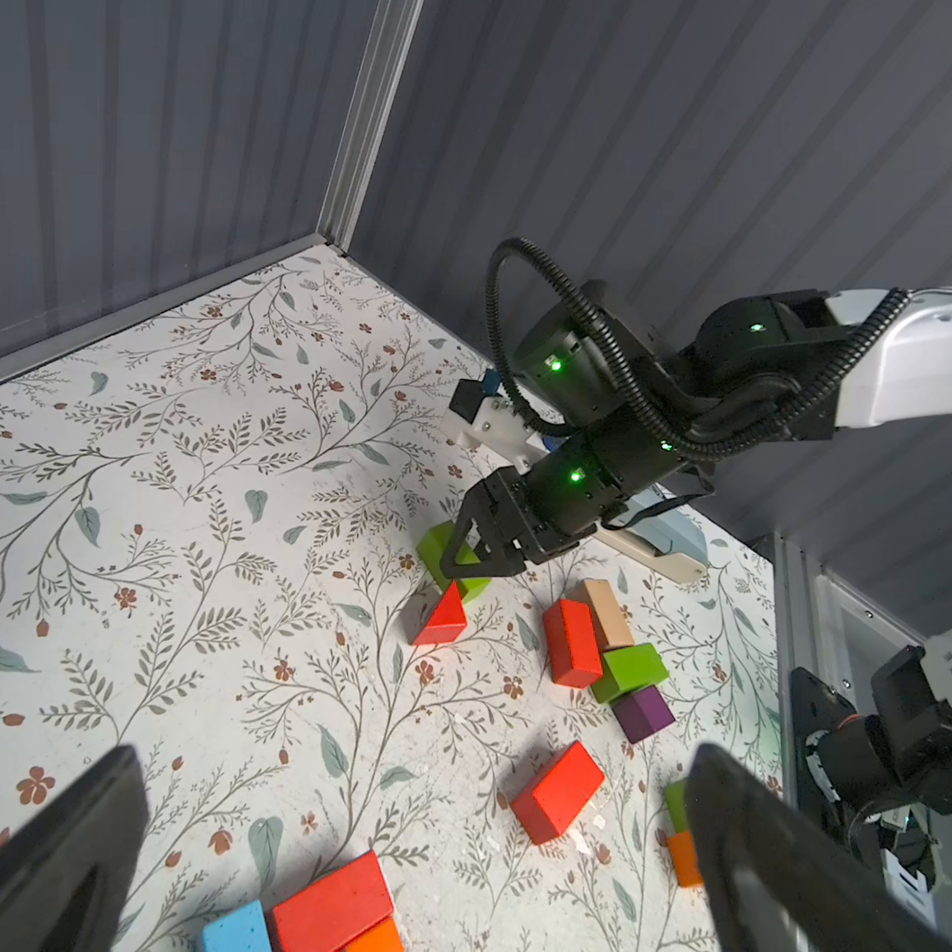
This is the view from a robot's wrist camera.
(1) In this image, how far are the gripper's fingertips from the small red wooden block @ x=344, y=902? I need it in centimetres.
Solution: 25.1 cm
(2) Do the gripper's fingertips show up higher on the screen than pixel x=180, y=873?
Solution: yes
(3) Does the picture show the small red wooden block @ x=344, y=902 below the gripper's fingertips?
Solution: yes
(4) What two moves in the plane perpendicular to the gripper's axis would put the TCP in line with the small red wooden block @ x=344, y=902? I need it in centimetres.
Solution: 3.5 cm left, then 23.0 cm down
